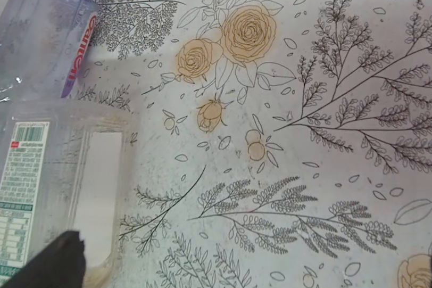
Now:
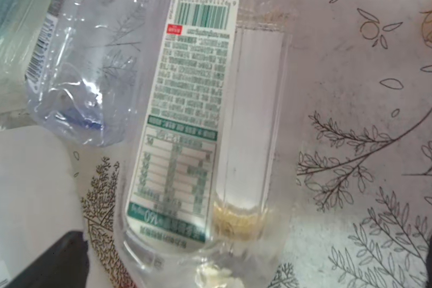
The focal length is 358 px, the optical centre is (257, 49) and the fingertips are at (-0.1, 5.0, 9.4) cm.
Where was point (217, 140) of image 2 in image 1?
[32, 210]
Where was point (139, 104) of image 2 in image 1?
out of view
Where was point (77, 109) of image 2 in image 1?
out of view
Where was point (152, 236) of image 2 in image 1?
out of view
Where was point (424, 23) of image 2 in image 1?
[198, 115]
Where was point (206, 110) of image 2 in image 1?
[27, 192]
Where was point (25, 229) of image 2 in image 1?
out of view
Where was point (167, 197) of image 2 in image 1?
[2, 253]
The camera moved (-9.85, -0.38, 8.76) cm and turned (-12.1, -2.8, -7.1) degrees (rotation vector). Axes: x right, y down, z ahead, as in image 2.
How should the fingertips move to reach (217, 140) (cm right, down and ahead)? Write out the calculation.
Match in image 1: (32, 210)
Lens distortion: small
Without the rotation = (32, 210) rotated by (12.1, 2.8, 7.1) degrees = (56, 98)
Parallax in x = 56 - 217 = -161 px
Pixels from centre = 56 - 257 = -201 px
Depth = (focal length * move right - pixels from centre * move ahead) / parallax = (358 * (-9.85) - (-201) * 8.76) / (-161) = (-3526.3 - (-1760.76)) / (-161) = -1765.54 / (-161) = 11.0 cm
Right of the camera: about -1.3 cm
Down from the camera: about 2.6 cm
Offset = (right, down, depth) - fingertips = (-1.3, 2.6, 11.0) - (-0.1, 5.0, 9.4) = (-1.2, -2.4, 1.6) cm
Would closing now pinch that exact spot? no
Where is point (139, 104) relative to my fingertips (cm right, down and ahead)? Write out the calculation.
Match in image 1: out of view, so can't triangulate
Depth: about 12.3 cm
Right of the camera = (x - centre x) * depth / focal length = (139 - 257) * 12.3 / 358 = -4.1 cm
Down from the camera = (y - centre y) * depth / focal length = (104 - 49) * 12.3 / 358 = 1.9 cm
Offset = (right, down, depth) - fingertips = (-4.1, 1.9, 12.3) - (-0.1, 5.0, 9.4) = (-4.0, -3.1, 2.9) cm
Would closing now pinch that exact spot? no
